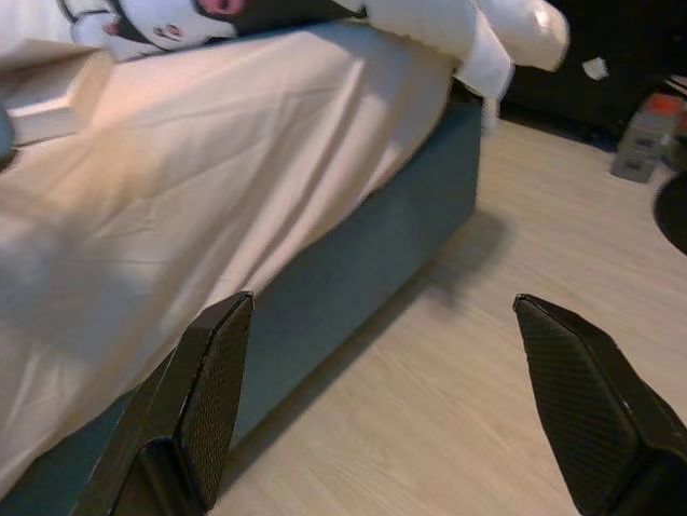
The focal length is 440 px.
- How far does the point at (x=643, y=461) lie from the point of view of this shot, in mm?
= 66
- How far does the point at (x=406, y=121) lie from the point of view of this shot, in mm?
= 467
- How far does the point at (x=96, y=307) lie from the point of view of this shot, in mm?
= 294
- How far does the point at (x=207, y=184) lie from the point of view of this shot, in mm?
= 325
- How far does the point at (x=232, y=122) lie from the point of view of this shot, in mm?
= 326
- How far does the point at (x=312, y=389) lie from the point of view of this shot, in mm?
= 682
